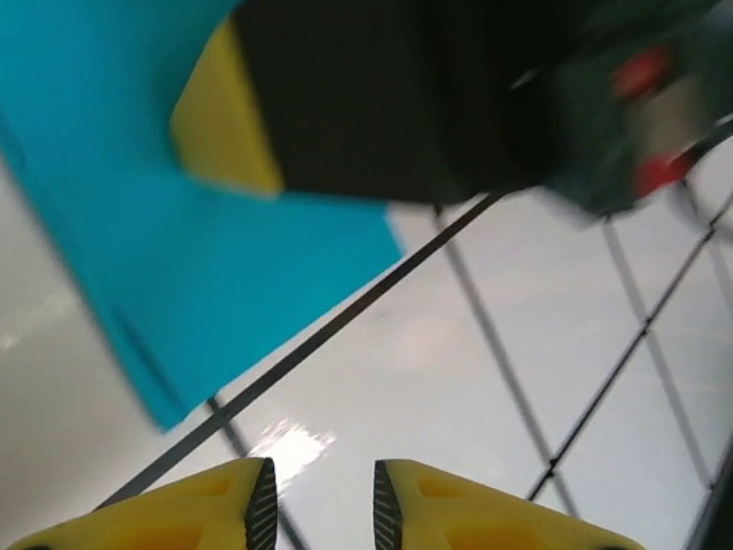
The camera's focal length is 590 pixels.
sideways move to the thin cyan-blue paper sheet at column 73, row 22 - left: 5.8 cm
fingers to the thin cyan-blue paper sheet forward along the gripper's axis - 7.6 cm
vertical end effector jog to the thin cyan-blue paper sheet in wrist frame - up: 6.5 cm
